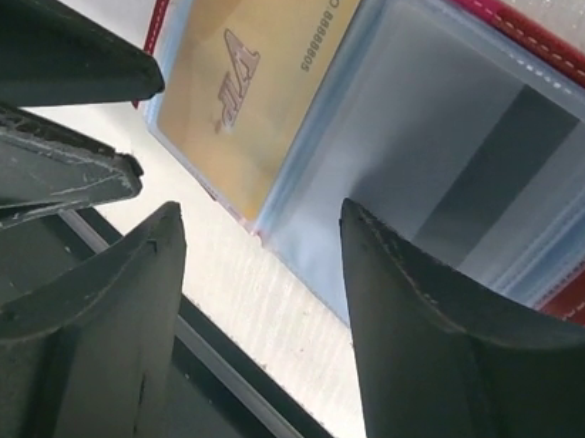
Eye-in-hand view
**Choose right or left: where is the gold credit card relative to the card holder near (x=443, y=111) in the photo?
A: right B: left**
B

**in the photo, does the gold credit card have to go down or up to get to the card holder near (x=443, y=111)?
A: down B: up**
A

